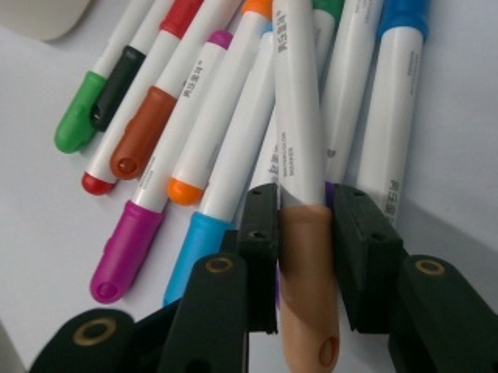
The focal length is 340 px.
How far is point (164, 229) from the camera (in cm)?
16.5
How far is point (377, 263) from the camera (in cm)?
6.8
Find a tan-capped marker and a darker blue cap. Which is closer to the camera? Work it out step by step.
Tan-capped marker: pixel (301, 156), depth ≈ 9.1 cm
Darker blue cap: pixel (406, 16), depth ≈ 12.4 cm
Comparison: 9.1 < 12.4
Closer to the camera: tan-capped marker
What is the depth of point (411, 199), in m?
0.121
